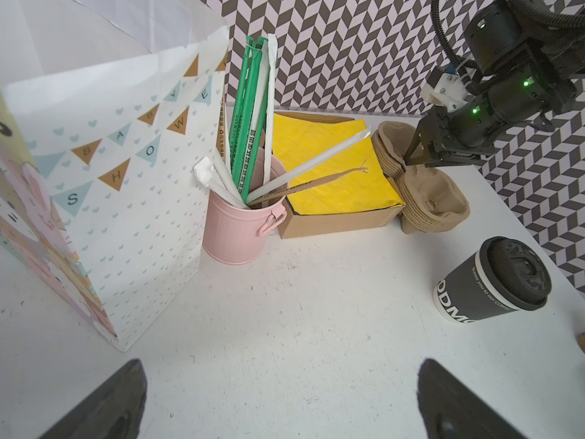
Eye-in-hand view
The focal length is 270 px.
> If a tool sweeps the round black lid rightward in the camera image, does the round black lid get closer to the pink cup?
no
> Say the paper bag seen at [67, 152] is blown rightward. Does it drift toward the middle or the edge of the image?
the middle
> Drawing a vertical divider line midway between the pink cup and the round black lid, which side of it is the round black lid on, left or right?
right
